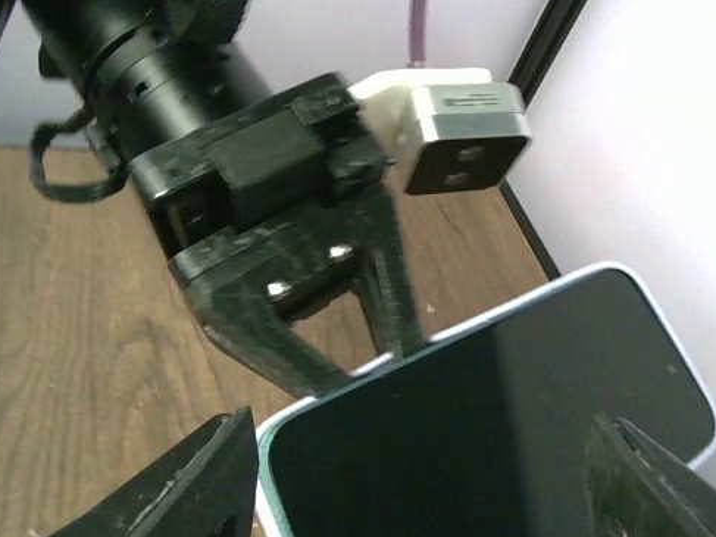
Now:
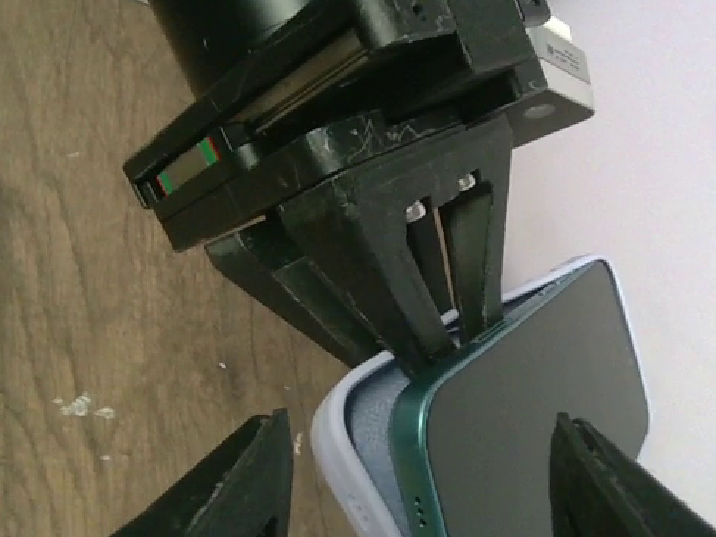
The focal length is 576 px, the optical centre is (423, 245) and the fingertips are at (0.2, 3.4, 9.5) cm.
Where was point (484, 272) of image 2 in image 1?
[390, 317]
